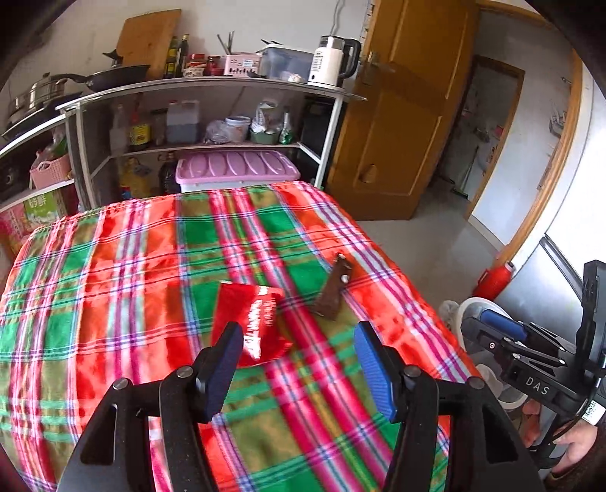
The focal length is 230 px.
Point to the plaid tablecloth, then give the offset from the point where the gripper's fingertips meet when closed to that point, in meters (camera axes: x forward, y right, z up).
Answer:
(113,284), offset (0.061, -0.202, 0.014)

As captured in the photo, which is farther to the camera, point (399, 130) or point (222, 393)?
point (399, 130)

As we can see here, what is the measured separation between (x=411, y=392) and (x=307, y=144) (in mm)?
1225

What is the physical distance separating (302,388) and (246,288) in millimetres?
108

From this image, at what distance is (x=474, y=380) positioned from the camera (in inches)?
2.45

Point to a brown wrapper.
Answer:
[335, 291]

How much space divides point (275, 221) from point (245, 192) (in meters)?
0.088

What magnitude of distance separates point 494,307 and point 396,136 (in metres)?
1.056

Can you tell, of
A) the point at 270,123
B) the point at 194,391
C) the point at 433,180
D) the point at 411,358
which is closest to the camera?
the point at 194,391

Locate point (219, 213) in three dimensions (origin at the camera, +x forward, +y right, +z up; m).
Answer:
(0.315, -0.115, 0.074)

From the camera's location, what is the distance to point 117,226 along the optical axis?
0.251 metres

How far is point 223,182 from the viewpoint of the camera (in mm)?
841

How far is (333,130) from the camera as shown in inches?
32.58

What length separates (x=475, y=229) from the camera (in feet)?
6.510

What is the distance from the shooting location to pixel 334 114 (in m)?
0.787

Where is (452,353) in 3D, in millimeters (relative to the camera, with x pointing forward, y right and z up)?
(213, 175, -102)

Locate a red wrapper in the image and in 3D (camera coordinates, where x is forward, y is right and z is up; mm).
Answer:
(249, 322), at (196, -44, -50)

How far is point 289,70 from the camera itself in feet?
2.465

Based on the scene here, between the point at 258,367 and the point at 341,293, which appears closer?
the point at 258,367

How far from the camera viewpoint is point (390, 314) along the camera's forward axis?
0.782 feet
